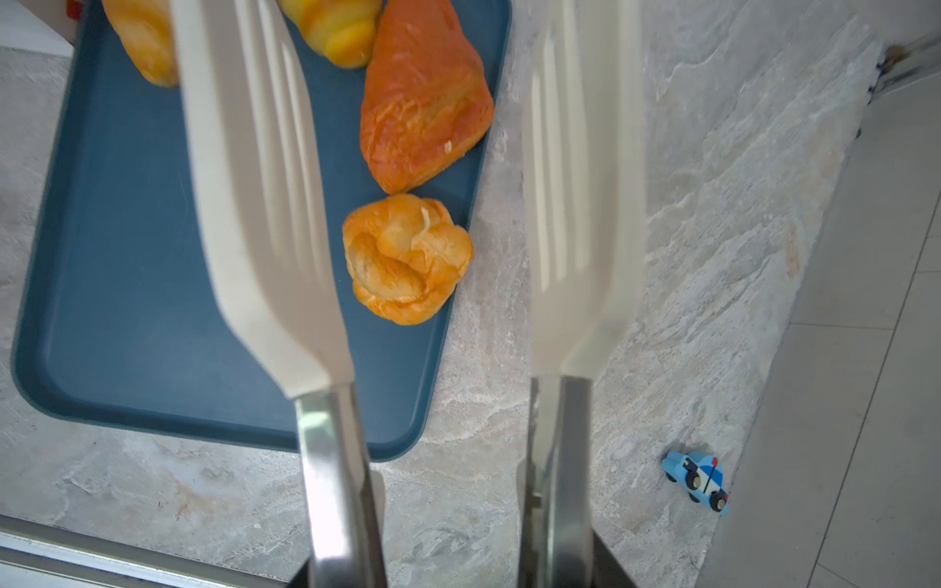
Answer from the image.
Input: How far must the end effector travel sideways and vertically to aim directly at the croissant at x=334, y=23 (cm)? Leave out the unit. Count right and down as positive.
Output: [-7.4, -15.1]
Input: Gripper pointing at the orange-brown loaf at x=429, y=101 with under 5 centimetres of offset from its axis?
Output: No.
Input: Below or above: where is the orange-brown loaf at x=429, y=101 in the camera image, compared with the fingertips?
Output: Above.
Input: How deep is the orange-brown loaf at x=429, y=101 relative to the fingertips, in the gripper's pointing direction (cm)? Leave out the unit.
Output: 20.3
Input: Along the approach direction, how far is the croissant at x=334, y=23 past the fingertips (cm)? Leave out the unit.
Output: 21.4
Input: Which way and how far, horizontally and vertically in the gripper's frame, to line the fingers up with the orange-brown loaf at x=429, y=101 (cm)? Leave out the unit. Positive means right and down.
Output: [-1.3, -10.9]
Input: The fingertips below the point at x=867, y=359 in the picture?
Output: Yes.
